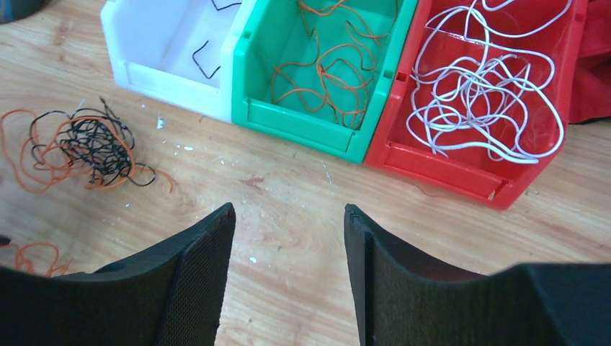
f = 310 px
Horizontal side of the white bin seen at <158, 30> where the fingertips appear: right
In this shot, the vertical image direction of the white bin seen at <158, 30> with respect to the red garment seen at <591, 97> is up.
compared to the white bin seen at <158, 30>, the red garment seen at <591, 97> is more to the right in this shot.
